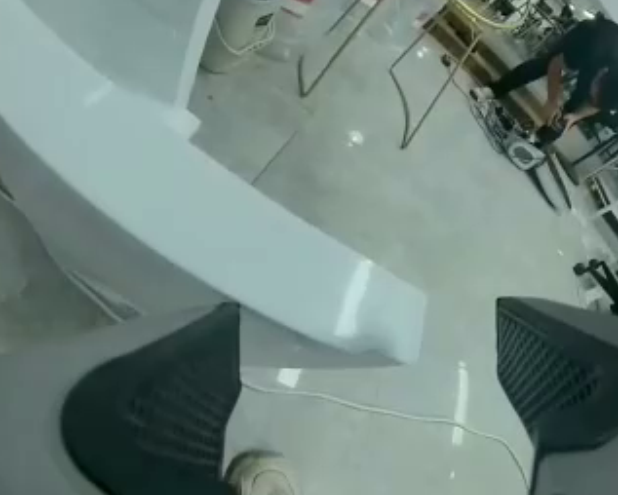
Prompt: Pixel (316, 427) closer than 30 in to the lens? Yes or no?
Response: Yes

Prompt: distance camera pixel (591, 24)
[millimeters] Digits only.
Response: 774

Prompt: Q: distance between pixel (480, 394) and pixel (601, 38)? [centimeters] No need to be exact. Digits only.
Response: 167

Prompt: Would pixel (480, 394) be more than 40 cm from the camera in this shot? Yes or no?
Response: Yes

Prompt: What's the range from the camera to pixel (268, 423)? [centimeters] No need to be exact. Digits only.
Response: 46

